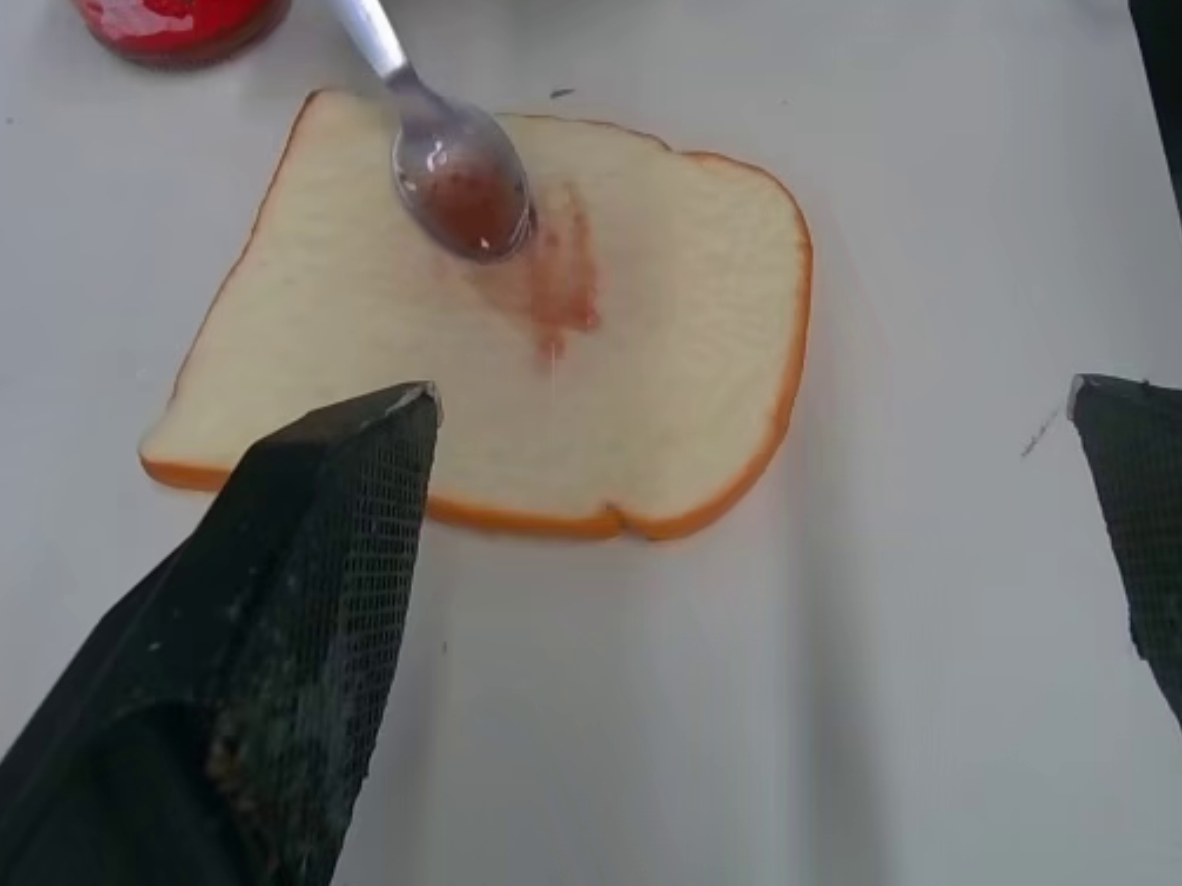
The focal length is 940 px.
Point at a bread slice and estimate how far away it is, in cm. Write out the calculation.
Pixel: (494, 337)
Opposite edges: (225, 283), (805, 359)
Size in the image = √((805 − 225)² + (359 − 283)²) = 585 px
True size ≈ 14.0 cm
Distance = focal length × true size / size in the image = 940 × 14.0 / 585 = 22.5 cm
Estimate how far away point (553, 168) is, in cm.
23.1
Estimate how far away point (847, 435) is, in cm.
21.0
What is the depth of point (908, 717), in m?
0.180
